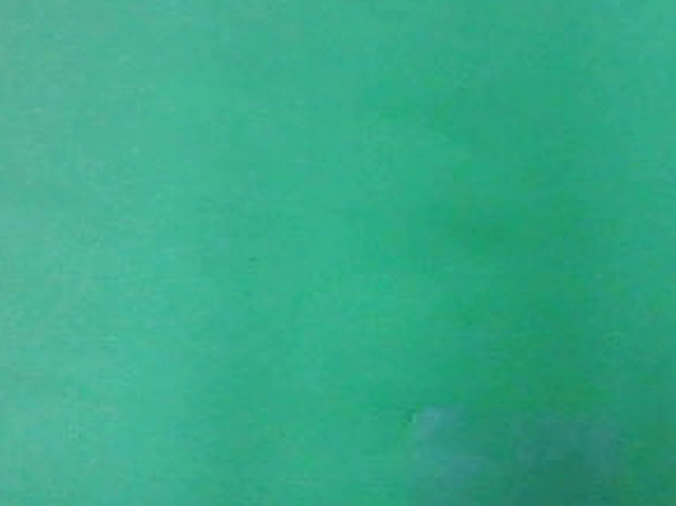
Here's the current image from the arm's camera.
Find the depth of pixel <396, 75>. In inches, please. The estimated depth of pixel <396, 75> from the camera is 13.1 in.
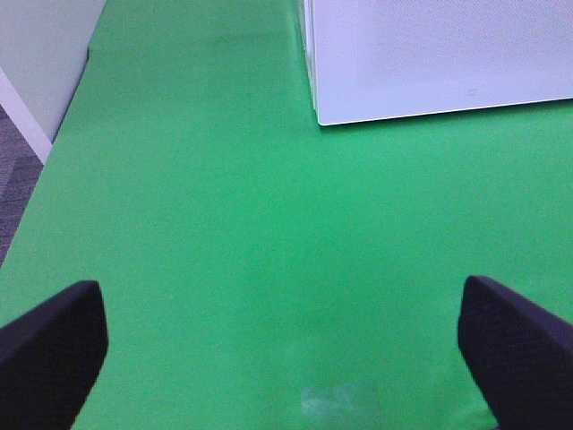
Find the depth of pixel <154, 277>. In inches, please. The estimated depth of pixel <154, 277> from the camera is 17.0 in.
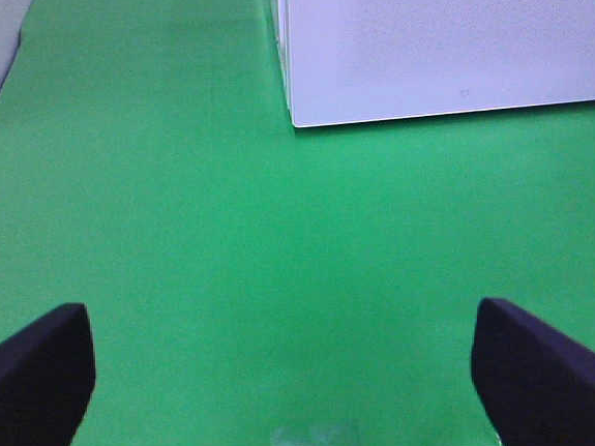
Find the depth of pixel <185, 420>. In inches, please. The estimated depth of pixel <185, 420> from the camera is 14.0 in.
